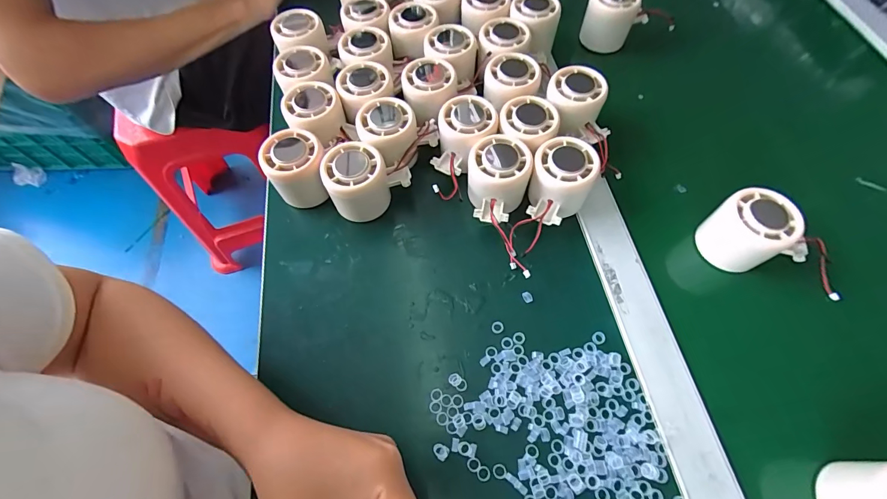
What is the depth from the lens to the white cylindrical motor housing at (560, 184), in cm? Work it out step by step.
Opposite edges: (559, 136), (559, 223)
True size parallel to the image plane ~ 7.9 cm
Size in the image = 223 - 136 = 87 px
Focal length ~ 390 px
Distance from the camera = focal length * true size / size in the image = 390 * 7.9 / 87 = 35.4 cm
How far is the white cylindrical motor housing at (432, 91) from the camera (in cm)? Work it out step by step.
Opposite edges: (421, 58), (421, 125)
True size parallel to the image plane ~ 6.8 cm
Size in the image = 125 - 58 = 67 px
Distance from the camera = focal length * true size / size in the image = 390 * 6.8 / 67 = 39.6 cm
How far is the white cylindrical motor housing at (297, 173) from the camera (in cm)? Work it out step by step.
Opposite edges: (296, 129), (296, 208)
True size parallel to the image plane ~ 7.4 cm
Size in the image = 208 - 129 = 79 px
Distance from the camera = focal length * true size / size in the image = 390 * 7.4 / 79 = 36.5 cm
